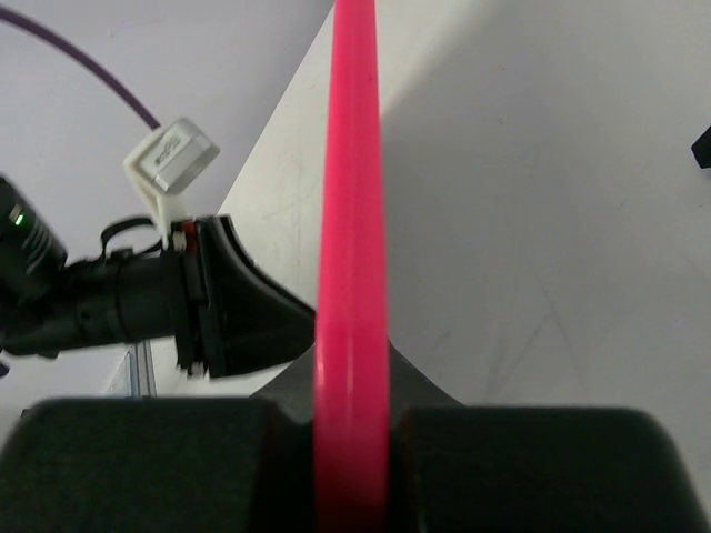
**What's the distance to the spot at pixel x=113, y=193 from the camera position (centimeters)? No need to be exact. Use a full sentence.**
The camera sees the spot at pixel x=113, y=193 at a depth of 69 centimeters.

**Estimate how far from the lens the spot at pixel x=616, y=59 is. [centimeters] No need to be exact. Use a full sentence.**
The camera is separated from the spot at pixel x=616, y=59 by 25 centimeters.

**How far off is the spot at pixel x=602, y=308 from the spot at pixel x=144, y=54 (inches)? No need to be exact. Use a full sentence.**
Going straight from the spot at pixel x=144, y=54 to the spot at pixel x=602, y=308 covers 28 inches.

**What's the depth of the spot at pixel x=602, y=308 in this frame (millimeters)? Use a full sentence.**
From the viewpoint of this photo, the spot at pixel x=602, y=308 is 207 millimeters away.

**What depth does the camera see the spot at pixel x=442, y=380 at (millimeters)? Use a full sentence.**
Seen from the camera, the spot at pixel x=442, y=380 lies at a depth of 261 millimeters.

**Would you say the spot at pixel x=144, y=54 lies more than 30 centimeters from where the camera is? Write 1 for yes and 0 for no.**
1

